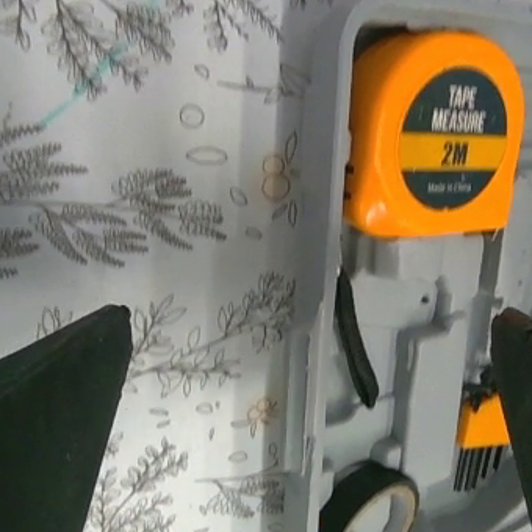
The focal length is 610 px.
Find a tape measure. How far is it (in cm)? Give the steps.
Position in the image: (435, 94)
Opposite edges: (428, 236), (443, 31)
Span in the image = sqrt((443 - 428)**2 + (236 - 31)**2) = 206 px
True span ~ 5.6 cm
Distance from the camera = focal length * true span / span in the image = 610 * 5.6 / 206 = 16.6 cm
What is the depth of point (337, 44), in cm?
14.9
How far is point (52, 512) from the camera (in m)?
0.107
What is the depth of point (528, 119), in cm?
21.2
